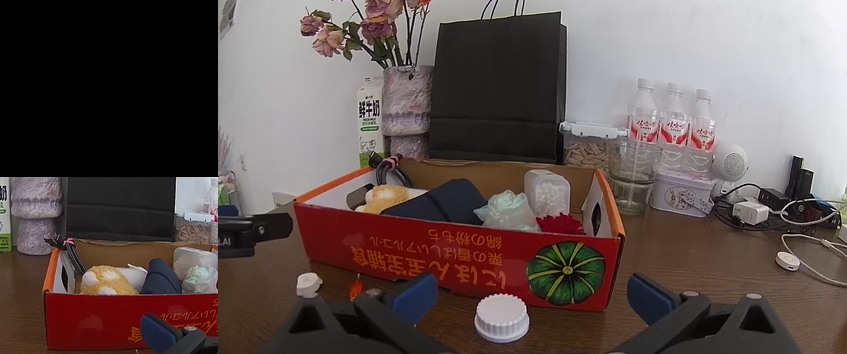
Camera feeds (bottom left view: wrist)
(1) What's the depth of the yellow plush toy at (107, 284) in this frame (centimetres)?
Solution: 28.4 cm
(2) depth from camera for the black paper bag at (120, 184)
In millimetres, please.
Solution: 505 mm
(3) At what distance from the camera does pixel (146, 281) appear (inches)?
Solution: 11.2 in
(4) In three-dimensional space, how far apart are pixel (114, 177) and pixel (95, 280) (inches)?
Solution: 11.9 in
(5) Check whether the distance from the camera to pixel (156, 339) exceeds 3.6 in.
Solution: yes
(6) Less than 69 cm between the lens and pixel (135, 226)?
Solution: yes
